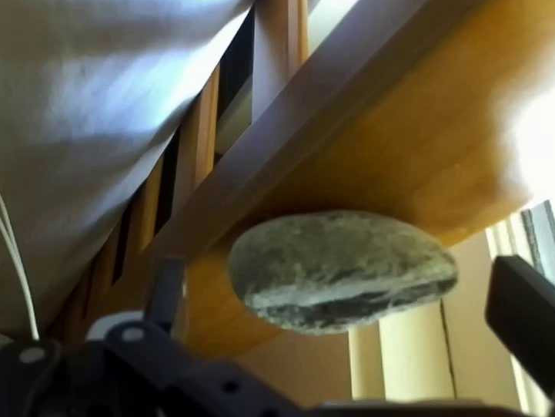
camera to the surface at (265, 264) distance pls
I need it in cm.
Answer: 13.9 cm.
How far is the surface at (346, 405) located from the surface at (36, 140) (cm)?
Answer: 25.8 cm.
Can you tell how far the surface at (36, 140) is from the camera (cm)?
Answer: 30.0 cm.
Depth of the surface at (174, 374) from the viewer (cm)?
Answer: 9.5 cm.
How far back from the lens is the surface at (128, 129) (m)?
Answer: 0.310 m.
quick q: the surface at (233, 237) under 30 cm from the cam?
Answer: Yes.
